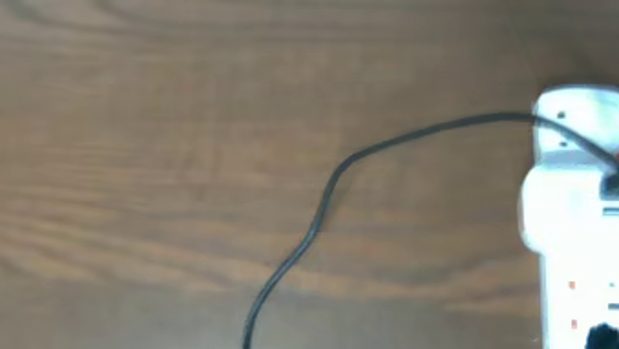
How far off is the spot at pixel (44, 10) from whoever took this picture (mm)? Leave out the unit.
512
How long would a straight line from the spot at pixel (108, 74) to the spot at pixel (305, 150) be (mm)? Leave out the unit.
184
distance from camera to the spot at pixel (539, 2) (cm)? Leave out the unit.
43.8
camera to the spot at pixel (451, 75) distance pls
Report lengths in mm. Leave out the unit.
435
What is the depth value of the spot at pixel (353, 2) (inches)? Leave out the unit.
18.2
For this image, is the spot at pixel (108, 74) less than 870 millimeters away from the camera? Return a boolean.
true
